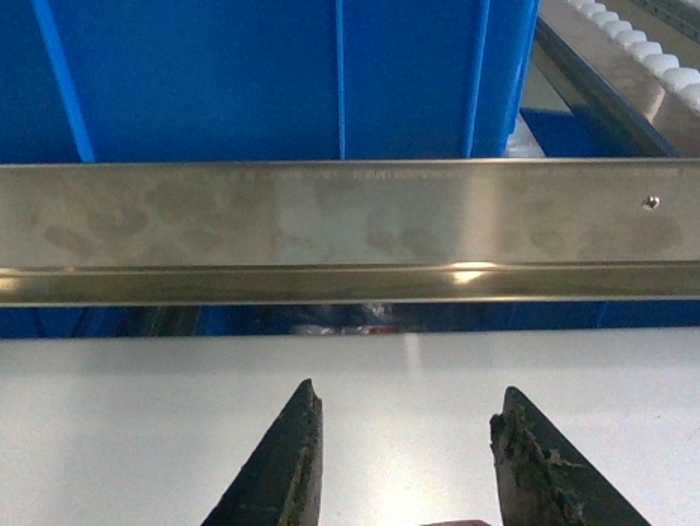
Q: Let me know the depth of point (592, 436). No need to be exact.
A: Approx. 39 cm
Q: Which is the more faraway one, point (223, 2) or point (362, 389)?
A: Point (362, 389)
Q: Let me know the depth of point (630, 195). No need to be exact.
A: Approx. 32 cm
